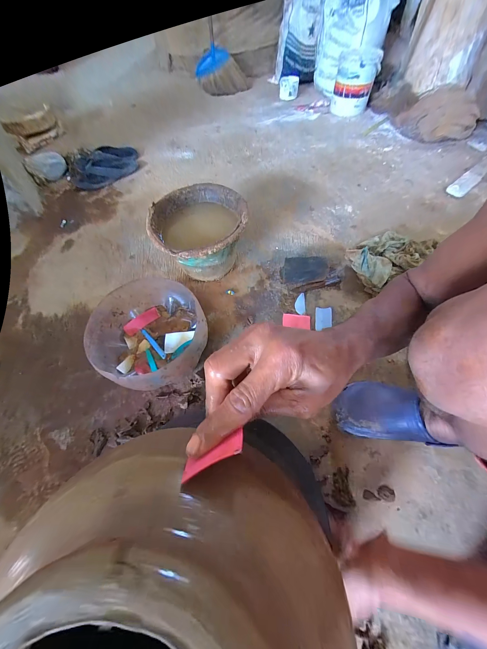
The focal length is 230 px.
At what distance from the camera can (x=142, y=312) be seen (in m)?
0.61

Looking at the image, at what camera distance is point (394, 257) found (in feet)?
1.98

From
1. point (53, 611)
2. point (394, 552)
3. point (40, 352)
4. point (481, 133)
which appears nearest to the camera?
point (53, 611)

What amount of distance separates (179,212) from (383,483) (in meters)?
0.79

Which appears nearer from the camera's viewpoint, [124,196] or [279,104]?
[124,196]

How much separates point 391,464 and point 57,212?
1298mm

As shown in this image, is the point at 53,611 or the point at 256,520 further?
the point at 256,520

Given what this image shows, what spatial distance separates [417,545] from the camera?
0.39 m

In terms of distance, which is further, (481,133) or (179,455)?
(481,133)

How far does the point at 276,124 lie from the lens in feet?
3.73

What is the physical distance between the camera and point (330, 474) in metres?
0.44

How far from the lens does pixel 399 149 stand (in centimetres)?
92.2

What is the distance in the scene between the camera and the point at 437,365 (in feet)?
0.50

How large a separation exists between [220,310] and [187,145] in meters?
1.00

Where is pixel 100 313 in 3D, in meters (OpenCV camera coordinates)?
(-0.330, -0.025, 0.530)

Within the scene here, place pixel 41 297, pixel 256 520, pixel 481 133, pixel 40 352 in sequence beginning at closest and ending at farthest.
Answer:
pixel 256 520
pixel 40 352
pixel 41 297
pixel 481 133

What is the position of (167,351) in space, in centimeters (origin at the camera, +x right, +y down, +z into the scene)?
(-18.8, 6.7, 56.4)

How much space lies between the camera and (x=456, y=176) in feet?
2.65

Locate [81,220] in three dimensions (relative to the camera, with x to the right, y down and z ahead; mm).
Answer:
(-609, -393, 864)

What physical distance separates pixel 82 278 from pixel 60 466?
0.51 meters

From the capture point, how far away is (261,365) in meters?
0.17

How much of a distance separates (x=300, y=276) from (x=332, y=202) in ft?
1.23

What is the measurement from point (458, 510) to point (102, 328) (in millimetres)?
790
